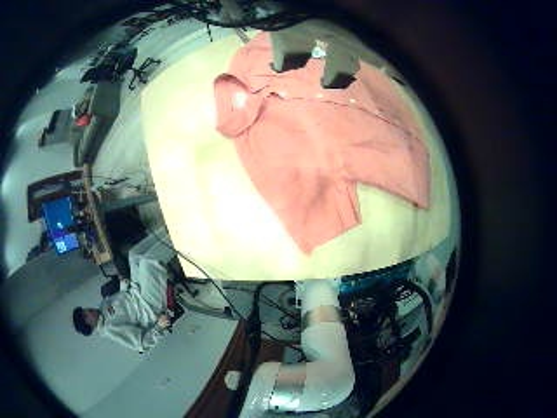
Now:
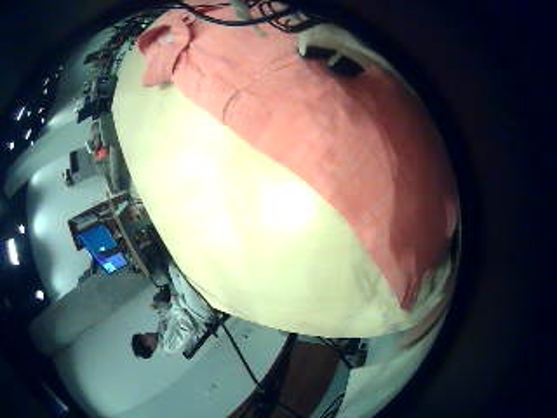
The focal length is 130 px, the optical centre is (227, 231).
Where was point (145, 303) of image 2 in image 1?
[90, 293]
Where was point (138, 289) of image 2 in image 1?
[85, 277]
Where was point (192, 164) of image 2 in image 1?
[227, 186]
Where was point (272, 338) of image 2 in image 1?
[219, 333]
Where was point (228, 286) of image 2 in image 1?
[221, 252]
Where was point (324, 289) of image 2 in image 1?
[272, 247]
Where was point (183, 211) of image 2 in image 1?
[207, 205]
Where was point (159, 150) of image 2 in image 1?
[203, 167]
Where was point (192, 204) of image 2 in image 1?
[217, 203]
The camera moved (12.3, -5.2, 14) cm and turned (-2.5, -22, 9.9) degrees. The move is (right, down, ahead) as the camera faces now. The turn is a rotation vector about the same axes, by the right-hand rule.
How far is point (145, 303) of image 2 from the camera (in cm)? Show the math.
In image 1: (90, 293)
Lens distortion: too large to triangulate
Estimated depth ≈ 170.6 cm
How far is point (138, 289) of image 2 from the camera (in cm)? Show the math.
In image 1: (85, 277)
Lens distortion: too large to triangulate
Estimated depth ≈ 182.6 cm
